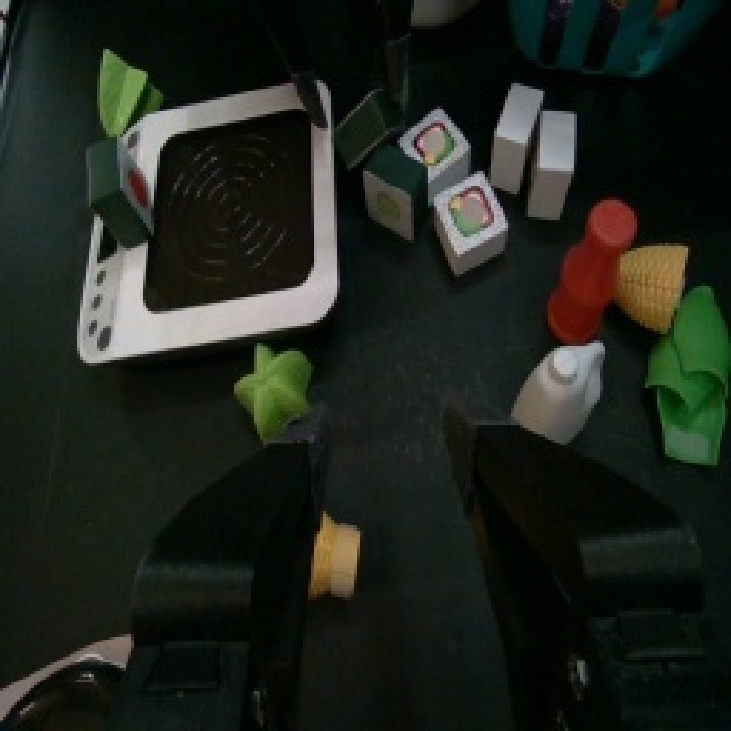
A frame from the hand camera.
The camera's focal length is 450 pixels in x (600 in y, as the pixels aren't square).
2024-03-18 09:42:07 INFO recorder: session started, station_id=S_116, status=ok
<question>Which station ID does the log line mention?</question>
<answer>The log line gives the station ID as S_116.</answer>
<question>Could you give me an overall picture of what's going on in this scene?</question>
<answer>A black gripper reaches over a dark surface scattered with toy kitchen items. There is a white toy cooktop with a black center, several small blocks that look like sushi pieces, a red bottle, a white jug and some green and yellow toy food. Part of a teal basket shows at the top edge.</answer>
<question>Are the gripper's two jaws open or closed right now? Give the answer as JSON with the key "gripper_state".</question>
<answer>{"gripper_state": "open"}</answer>
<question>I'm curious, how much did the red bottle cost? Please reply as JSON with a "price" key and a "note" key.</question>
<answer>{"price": null, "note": "The photo can't show what the red bottle cost."}</answer>
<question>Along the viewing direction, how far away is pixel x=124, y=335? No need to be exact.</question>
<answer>It's roughly 0.28m from the lens.</answer>
